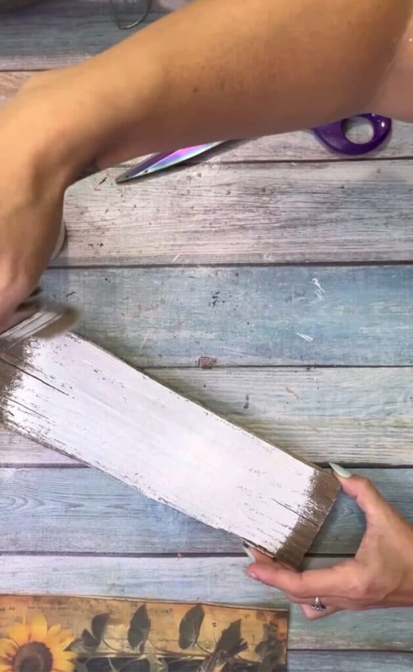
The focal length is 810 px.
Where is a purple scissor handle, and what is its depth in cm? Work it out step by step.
Pixel: (347, 144)
Edge pixels: (318, 137), (390, 130)
Apparent size = sqrt((390 - 318)**2 + (137 - 130)**2) = 72 px
Actual size ~ 5.4 cm
Depth = focal length * actual size / apparent size = 810 * 5.4 / 72 = 60.8 cm
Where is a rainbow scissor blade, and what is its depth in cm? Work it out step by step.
Pixel: (163, 162)
Edge pixels: (116, 178), (221, 142)
Apparent size = sqrt((221 - 116)**2 + (178 - 142)**2) = 111 px
Actual size ~ 8.2 cm
Depth = focal length * actual size / apparent size = 810 * 8.2 / 111 = 59.8 cm
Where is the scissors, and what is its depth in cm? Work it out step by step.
Pixel: (322, 132)
Edge pixels: (116, 178), (391, 128)
Apparent size = sqrt((391 - 116)**2 + (178 - 128)**2) = 280 px
Actual size ~ 20.8 cm
Depth = focal length * actual size / apparent size = 810 * 20.8 / 280 = 60.2 cm
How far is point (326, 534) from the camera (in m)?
0.61
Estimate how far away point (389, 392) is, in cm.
60.7
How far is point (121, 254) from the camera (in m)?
0.61
